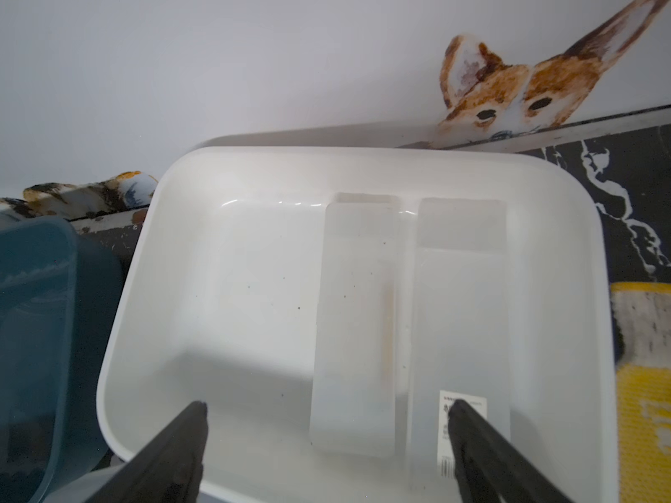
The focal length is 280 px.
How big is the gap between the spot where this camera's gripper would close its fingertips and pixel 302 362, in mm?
170

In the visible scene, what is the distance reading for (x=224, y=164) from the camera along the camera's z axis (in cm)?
25.8

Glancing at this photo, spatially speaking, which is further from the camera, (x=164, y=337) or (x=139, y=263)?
(x=164, y=337)

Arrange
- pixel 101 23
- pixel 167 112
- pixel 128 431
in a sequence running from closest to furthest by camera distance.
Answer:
1. pixel 101 23
2. pixel 128 431
3. pixel 167 112

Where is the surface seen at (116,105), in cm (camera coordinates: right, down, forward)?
(-18.9, -11.7, 24.0)

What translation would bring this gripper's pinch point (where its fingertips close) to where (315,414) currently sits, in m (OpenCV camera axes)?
(-0.014, 0.073, 0.134)

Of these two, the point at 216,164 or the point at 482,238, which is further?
the point at 216,164

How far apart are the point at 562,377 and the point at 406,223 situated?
0.153m

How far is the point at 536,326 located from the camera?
0.699 feet

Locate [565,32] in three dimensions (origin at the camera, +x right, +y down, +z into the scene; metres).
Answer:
(0.170, -0.151, 0.215)

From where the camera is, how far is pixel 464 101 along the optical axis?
10.29 inches

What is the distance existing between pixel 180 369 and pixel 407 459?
213 millimetres

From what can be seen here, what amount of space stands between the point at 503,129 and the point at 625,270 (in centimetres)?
15.8

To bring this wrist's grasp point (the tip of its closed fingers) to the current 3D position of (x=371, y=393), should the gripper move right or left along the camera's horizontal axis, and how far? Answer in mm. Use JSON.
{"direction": "right", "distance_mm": 31}

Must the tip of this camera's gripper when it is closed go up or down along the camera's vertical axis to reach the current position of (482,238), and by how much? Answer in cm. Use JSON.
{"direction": "up", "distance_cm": 6.1}

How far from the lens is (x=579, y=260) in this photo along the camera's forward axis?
0.193 m

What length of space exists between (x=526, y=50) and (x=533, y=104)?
6.1 cm

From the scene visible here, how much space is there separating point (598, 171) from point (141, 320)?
431 millimetres

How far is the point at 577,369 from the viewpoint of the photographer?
0.183 meters

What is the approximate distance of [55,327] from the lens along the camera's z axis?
12.70 inches

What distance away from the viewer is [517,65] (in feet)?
0.774

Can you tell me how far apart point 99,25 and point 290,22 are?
4.99 inches

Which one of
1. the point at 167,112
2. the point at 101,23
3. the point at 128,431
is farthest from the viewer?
the point at 167,112

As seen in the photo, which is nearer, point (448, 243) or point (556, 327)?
point (556, 327)

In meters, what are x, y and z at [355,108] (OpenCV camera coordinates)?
(0.018, -0.121, 0.259)

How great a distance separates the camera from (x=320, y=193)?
0.907 feet

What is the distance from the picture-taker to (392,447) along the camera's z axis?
0.220 m
